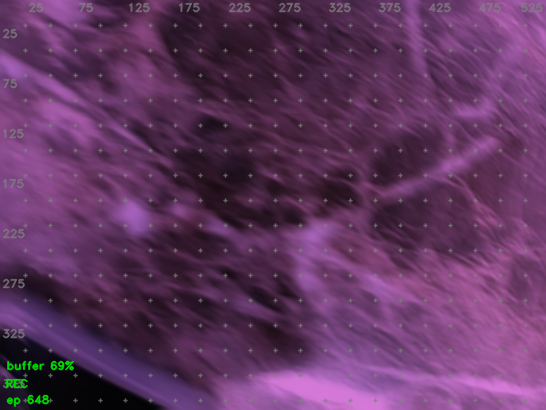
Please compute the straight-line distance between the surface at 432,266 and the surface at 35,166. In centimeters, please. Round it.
10 cm

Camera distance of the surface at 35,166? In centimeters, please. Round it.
8 cm

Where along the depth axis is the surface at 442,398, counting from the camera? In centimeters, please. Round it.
12 cm

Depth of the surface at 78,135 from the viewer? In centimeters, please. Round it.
9 cm

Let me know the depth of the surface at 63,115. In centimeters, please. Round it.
8 cm

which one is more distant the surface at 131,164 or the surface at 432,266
the surface at 432,266

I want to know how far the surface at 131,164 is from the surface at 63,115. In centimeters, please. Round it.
2 cm

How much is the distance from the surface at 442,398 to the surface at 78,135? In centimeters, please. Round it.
13 cm

